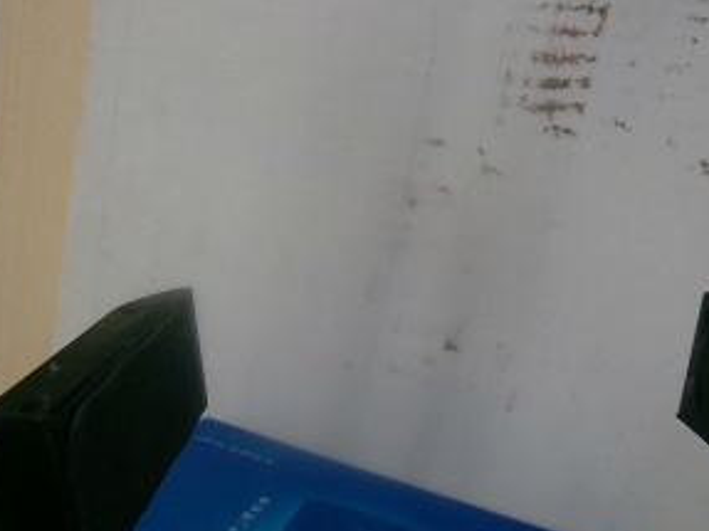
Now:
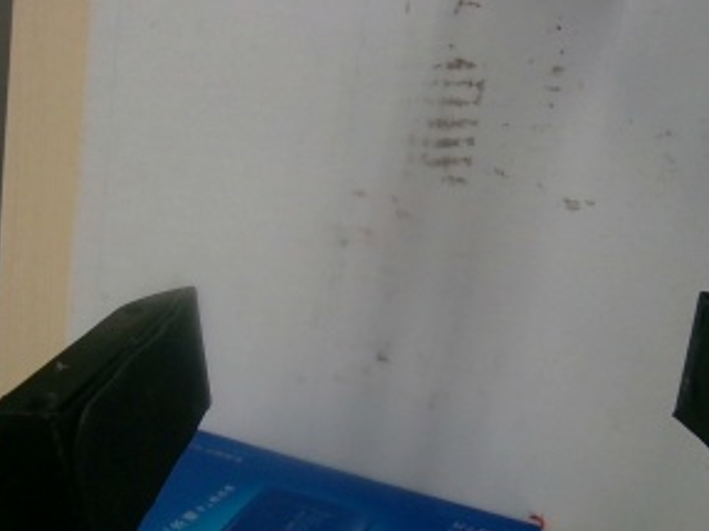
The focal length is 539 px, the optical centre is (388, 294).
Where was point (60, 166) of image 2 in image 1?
[59, 95]
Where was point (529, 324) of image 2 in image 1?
[643, 314]
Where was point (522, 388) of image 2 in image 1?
[627, 392]
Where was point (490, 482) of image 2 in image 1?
[576, 503]
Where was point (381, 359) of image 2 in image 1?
[450, 347]
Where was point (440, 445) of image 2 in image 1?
[518, 455]
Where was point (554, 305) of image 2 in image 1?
[676, 292]
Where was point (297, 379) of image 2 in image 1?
[343, 366]
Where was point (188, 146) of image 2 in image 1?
[222, 75]
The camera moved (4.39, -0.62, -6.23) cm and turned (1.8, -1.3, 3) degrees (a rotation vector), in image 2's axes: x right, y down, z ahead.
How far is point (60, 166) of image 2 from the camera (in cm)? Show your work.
In image 1: (59, 95)
Lens distortion: small
Without the rotation = (59, 95) rotated by (-1.8, 1.3, -3) degrees = (70, 133)
Shift in y = 133 - 166 = -33 px
Pixels from centre = 133 - 294 = -161 px
Depth = (focal length * move down - pixels from centre * move ahead) / shift = (539 * (-0.62) - (-161) * (-6.23)) / (-33) = (-334.18 - 1003.03) / (-33) = -1337.21 / (-33) = 40.5 cm
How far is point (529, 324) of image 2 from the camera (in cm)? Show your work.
In image 1: (643, 314)
Lens distortion: small
Without the rotation = (643, 314) rotated by (-1.8, 1.3, -3) degrees = (660, 317)
Shift in x = 660 - 529 = 131 px
Pixels from centre = 660 - 388 = 272 px
Depth = (focal length * move right - pixels from centre * move ahead) / shift = (539 * 4.39 - 272 * (-6.23)) / 131 = (2366.21 - (-1694.56)) / 131 = 4060.77 / 131 = 31.0 cm
